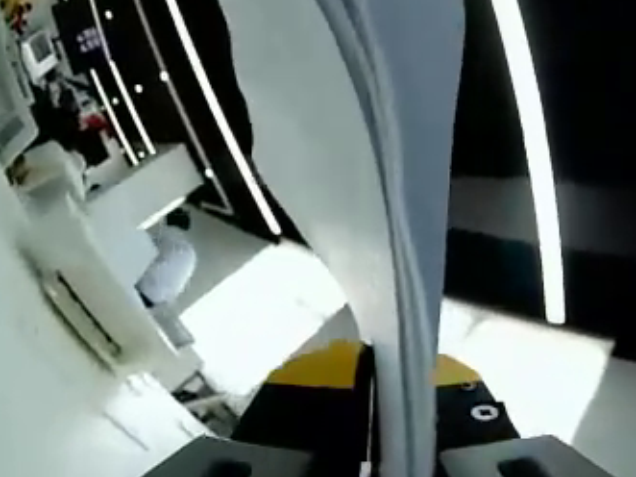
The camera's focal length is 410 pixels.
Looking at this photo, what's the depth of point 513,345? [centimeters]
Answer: It's about 266.7 cm away.
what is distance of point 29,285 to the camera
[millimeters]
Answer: Approximately 659 mm.
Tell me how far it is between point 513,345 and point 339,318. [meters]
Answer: Around 1.566 m, point to point.
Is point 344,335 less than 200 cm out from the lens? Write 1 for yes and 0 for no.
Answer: 0
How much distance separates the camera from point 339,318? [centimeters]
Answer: Looks like 365.5 cm.
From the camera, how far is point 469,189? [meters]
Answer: Depth: 2.616 m.
